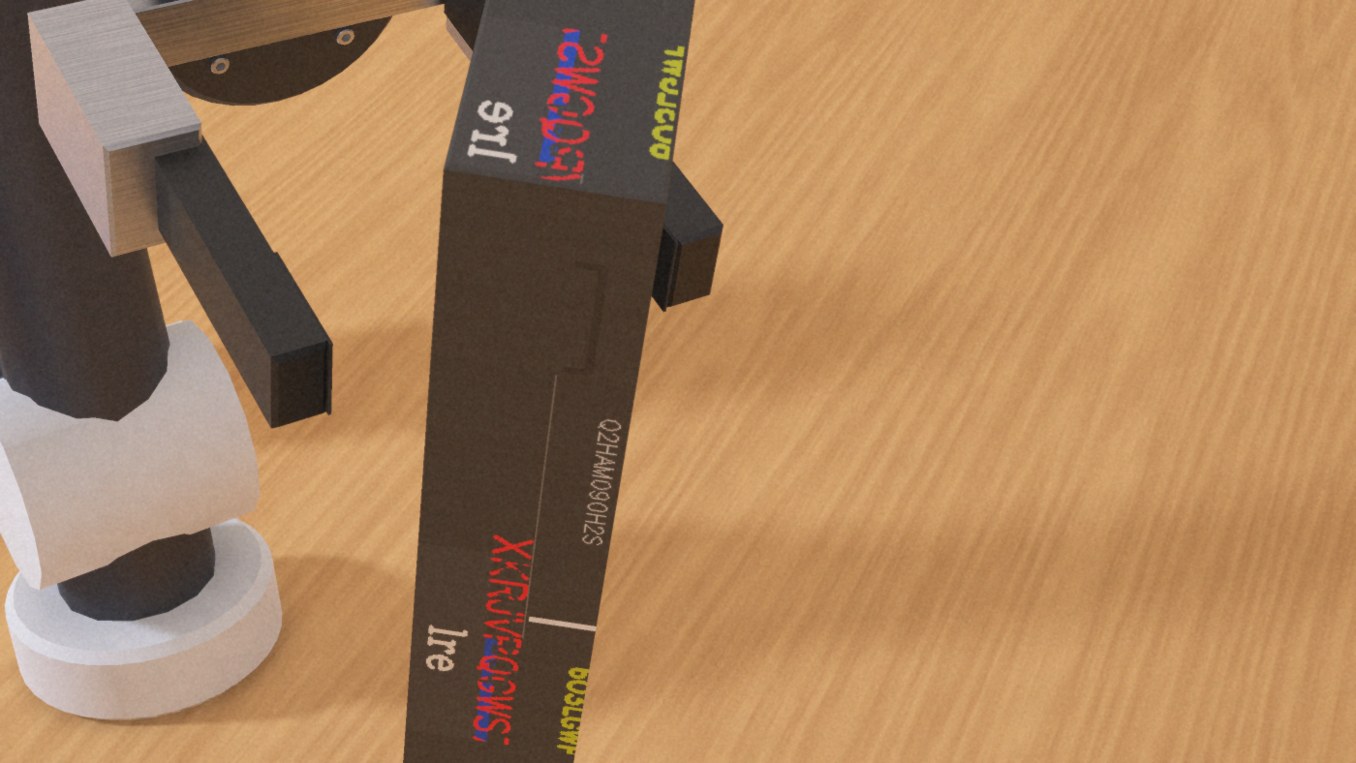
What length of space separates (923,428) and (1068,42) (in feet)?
1.533

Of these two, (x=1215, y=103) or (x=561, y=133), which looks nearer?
(x=561, y=133)

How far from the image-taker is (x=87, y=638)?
864 mm

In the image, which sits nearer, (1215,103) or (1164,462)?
(1164,462)

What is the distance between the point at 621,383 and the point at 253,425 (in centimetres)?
68.4

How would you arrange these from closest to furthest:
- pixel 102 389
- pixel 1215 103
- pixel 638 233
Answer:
pixel 638 233 < pixel 102 389 < pixel 1215 103

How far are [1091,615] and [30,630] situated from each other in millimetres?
426

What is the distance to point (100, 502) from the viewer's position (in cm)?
82.8

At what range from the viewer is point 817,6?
4.853 feet

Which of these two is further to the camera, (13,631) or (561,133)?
(13,631)

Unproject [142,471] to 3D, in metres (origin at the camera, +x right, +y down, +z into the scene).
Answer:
(-0.203, 0.034, 0.834)

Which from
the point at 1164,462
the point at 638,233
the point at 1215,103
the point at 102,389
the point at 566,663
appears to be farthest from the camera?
the point at 1215,103

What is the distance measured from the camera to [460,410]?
1.354 ft

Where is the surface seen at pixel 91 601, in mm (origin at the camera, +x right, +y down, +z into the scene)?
(-232, 87, 869)

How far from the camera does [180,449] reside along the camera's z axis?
0.840 meters

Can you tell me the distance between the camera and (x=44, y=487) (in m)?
0.816

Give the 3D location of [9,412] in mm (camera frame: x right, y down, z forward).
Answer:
(-250, 11, 823)

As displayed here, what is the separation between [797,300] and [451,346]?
0.744 meters

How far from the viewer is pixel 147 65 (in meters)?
0.498

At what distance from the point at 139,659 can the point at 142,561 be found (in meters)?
0.038

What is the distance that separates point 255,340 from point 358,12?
13.2 centimetres

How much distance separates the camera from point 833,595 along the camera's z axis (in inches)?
36.23

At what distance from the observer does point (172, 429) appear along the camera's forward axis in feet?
2.752
